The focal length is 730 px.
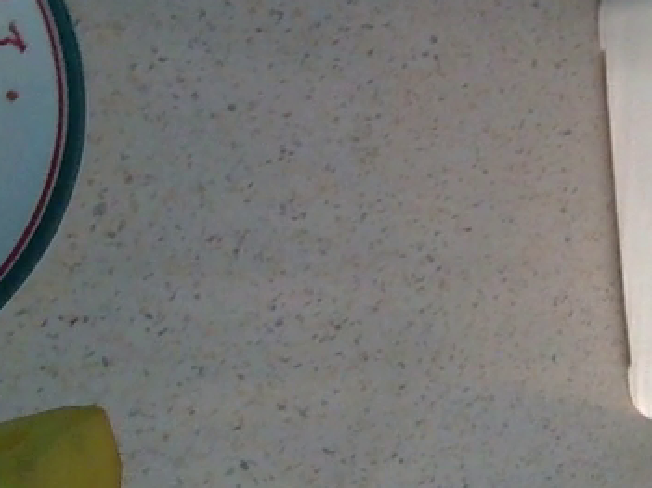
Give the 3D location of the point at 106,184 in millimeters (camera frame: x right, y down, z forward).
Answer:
(-76, -21, 266)

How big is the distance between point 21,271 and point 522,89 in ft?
0.836

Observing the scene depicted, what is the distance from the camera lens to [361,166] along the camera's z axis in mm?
321

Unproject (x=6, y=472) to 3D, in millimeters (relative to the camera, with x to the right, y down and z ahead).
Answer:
(-32, 23, 80)

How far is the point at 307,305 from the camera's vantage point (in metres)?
0.313

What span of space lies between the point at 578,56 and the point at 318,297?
211 mm

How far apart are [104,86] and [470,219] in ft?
0.602

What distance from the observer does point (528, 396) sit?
39.2 centimetres

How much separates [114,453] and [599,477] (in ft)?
1.314

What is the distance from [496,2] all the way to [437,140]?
8.3 centimetres

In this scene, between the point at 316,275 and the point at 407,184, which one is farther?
the point at 407,184

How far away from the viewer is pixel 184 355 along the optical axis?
28.7cm

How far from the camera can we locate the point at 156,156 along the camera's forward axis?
0.273 m

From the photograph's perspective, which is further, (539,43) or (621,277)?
(621,277)

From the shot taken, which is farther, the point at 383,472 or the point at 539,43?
the point at 539,43

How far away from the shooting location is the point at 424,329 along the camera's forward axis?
1.143ft

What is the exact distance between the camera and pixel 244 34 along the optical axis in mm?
286

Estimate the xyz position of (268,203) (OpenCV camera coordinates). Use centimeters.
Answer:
(-2.2, -1.7, 29.9)

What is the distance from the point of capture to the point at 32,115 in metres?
0.240

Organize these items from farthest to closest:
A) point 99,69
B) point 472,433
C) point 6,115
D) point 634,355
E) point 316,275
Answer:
point 634,355 → point 472,433 → point 316,275 → point 99,69 → point 6,115

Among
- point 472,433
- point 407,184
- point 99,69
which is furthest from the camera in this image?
point 472,433

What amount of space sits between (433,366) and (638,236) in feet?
0.485

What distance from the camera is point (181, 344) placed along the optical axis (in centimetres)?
28.6
